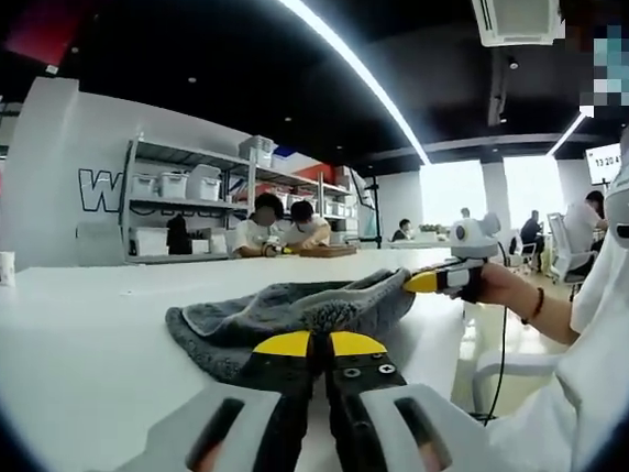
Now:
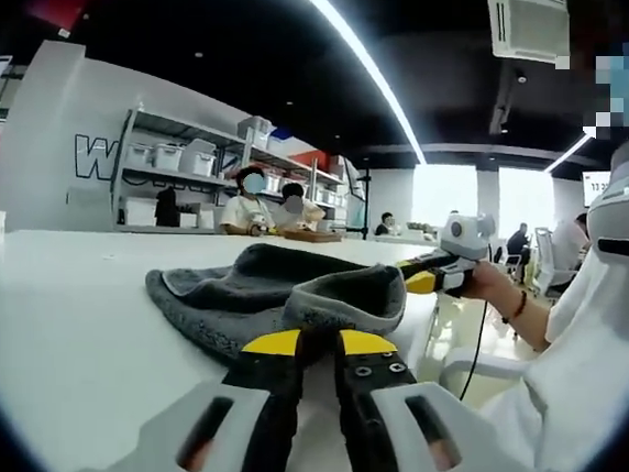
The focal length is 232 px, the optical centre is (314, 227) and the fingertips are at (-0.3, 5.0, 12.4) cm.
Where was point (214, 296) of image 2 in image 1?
[240, 333]
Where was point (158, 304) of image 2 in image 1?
[182, 344]
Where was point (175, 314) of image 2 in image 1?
[201, 354]
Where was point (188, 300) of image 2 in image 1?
[213, 340]
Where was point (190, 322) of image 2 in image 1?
[216, 361]
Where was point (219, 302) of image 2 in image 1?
[245, 339]
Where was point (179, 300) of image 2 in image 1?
[204, 341]
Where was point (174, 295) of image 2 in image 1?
[198, 335]
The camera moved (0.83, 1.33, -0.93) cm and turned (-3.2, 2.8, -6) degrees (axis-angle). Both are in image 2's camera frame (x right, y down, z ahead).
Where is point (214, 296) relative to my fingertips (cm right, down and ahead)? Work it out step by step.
In image 1: (240, 333)
Lens distortion: too large to triangulate
Depth by eye: about 22.4 cm
Right of the camera: about -10.6 cm
Down from the camera: about 7.3 cm
From the fingertips = (right, down, depth) - fingertips = (-10.6, 7.3, 22.4) - (-0.3, 5.0, 12.4) = (-10.3, 2.3, 10.0) cm
Would closing now pinch that exact spot? no
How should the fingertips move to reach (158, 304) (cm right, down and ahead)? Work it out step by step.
In image 1: (182, 344)
Lens distortion: too large to triangulate
Depth by eye: about 22.3 cm
Right of the camera: about -18.8 cm
Down from the camera: about 9.2 cm
From the fingertips = (right, down, depth) - fingertips = (-18.8, 9.2, 22.3) - (-0.3, 5.0, 12.4) = (-18.5, 4.2, 9.9) cm
Would closing now pinch that exact spot? no
